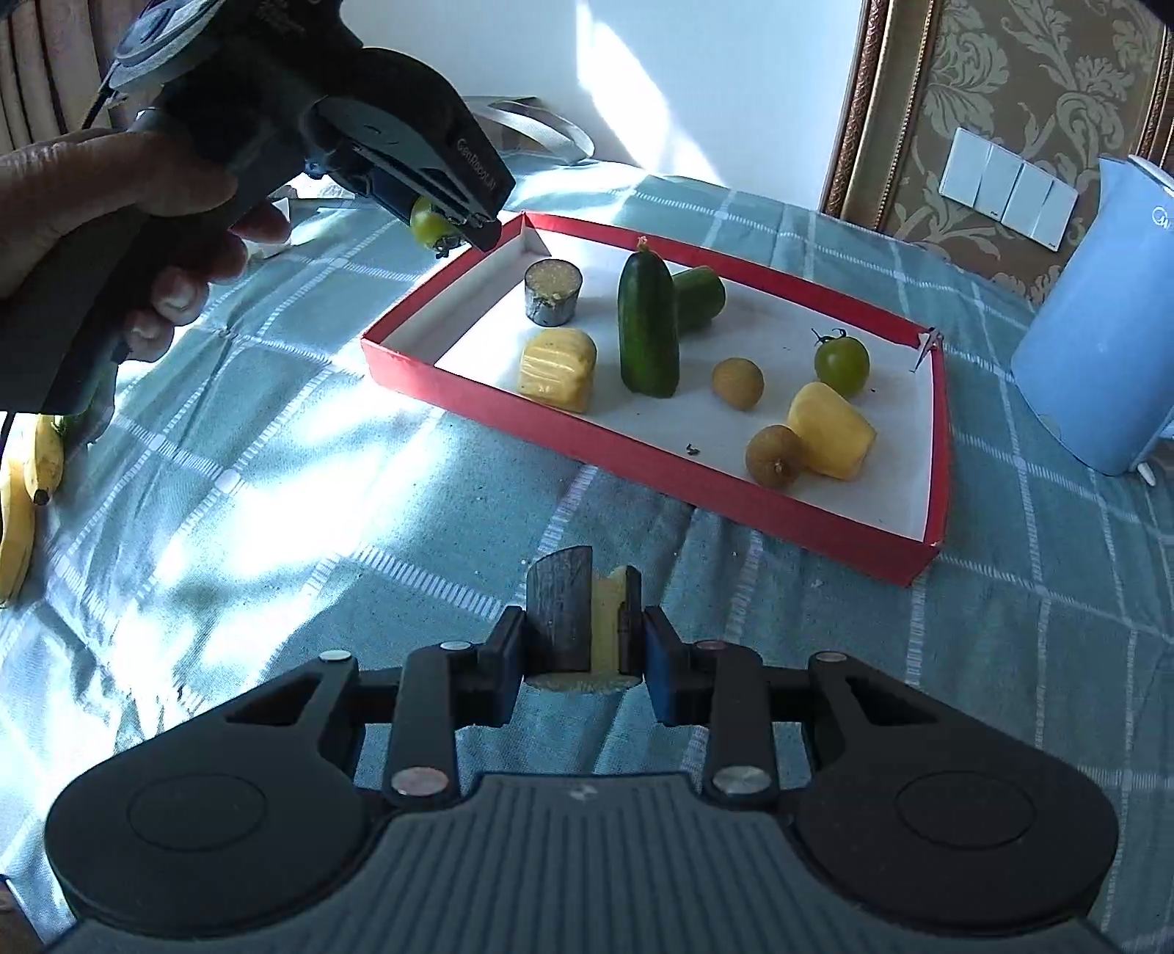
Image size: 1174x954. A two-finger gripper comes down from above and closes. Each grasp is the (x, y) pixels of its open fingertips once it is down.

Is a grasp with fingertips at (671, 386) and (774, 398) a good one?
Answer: No

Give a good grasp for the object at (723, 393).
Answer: [[693, 407], [771, 385]]

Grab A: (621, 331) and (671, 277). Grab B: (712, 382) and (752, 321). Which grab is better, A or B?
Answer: A

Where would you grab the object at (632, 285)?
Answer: [[599, 313], [696, 297]]

